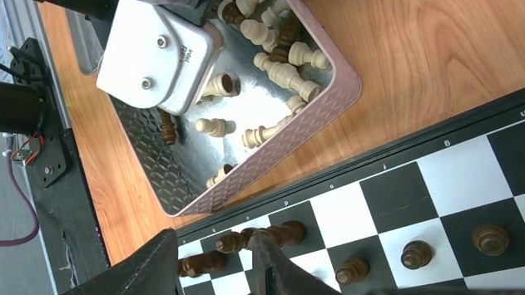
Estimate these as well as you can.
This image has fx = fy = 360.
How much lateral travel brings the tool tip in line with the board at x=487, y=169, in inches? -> Probably 5.7 in right.
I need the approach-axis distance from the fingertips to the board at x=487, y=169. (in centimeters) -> 5.1 cm more.
